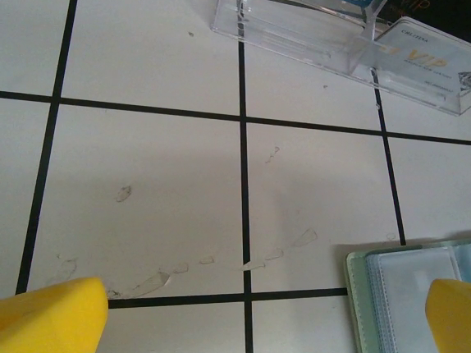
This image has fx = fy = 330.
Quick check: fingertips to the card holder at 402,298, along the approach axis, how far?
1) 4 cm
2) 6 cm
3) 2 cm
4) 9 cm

2

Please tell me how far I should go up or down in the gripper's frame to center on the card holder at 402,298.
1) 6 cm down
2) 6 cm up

1

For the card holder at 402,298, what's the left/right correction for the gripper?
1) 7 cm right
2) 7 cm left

1

